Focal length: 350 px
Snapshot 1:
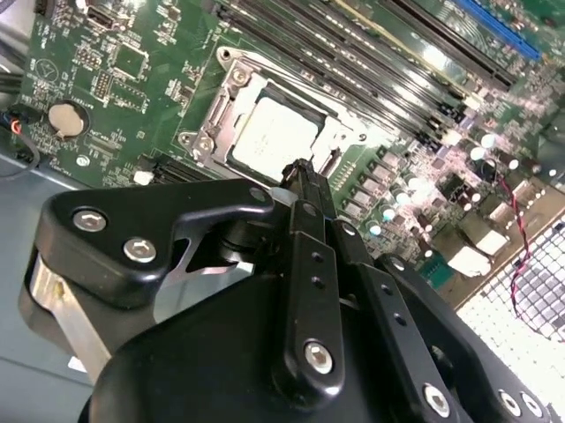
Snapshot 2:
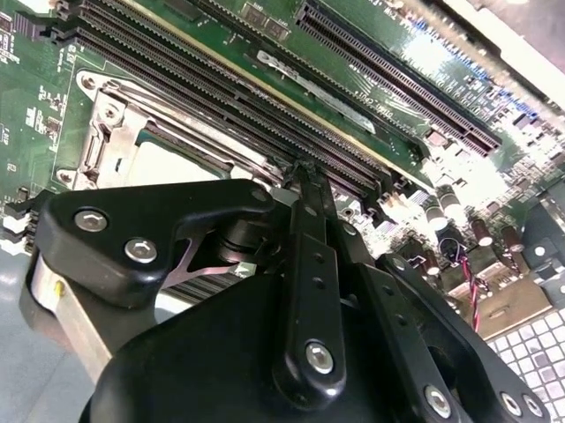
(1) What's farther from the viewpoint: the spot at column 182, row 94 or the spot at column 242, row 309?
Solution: The spot at column 182, row 94
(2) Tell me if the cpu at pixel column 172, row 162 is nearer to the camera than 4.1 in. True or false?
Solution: False
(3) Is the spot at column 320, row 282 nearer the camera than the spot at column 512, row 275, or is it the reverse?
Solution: The spot at column 320, row 282
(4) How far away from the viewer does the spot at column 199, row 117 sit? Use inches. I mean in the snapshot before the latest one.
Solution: Approx. 8.4 in
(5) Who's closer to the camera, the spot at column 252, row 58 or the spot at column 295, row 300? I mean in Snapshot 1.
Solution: The spot at column 295, row 300
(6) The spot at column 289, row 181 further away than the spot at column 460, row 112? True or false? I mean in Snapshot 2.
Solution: True
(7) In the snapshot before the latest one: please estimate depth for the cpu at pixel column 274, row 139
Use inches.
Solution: Approx. 8.3 in
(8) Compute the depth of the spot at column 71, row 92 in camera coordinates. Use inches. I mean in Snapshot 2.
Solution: Approx. 5.7 in
